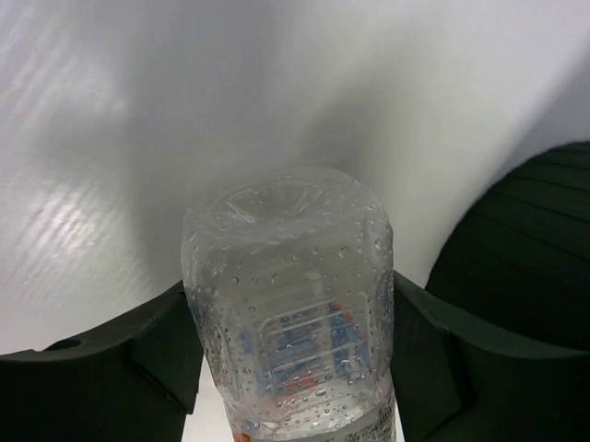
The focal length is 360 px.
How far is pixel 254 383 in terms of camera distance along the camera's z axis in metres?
0.106

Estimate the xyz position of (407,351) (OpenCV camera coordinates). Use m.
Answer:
(0.033, 0.040, 0.113)

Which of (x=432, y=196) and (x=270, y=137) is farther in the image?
(x=432, y=196)

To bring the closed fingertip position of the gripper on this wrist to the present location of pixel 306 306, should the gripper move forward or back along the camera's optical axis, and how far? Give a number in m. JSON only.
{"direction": "back", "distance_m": 0.046}

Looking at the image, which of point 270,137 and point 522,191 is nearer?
point 270,137

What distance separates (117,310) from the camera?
14.5 centimetres

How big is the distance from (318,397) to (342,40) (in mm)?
124

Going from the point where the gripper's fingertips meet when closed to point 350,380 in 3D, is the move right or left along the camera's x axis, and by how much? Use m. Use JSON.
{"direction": "right", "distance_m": 0.018}

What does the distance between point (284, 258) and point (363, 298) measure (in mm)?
28

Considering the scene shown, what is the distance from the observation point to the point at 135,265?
0.141m

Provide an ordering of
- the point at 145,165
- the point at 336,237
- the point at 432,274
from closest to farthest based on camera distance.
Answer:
the point at 336,237 → the point at 145,165 → the point at 432,274

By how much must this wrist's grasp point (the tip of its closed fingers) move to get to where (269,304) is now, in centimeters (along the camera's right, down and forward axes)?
(-0.6, 0.0, -4.8)

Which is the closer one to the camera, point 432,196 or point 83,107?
point 83,107

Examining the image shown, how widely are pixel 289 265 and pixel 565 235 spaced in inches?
4.45

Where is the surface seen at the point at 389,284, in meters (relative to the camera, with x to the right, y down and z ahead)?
(0.032, 0.021, 0.132)

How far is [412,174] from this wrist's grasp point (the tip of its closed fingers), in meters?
0.072

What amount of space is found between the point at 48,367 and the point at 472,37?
176mm

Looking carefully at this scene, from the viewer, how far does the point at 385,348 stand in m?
0.121

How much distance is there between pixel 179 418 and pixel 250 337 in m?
0.036

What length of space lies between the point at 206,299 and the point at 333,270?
3.8 centimetres

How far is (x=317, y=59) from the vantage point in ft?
0.438

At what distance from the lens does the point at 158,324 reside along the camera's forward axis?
9.3 centimetres

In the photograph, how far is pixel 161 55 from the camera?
118 mm

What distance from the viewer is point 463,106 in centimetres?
16.1

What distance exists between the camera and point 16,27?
104 mm

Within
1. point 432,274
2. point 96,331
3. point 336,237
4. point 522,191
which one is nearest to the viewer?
point 96,331

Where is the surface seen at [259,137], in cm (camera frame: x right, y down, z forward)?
(-1.6, -3.3, 13.8)
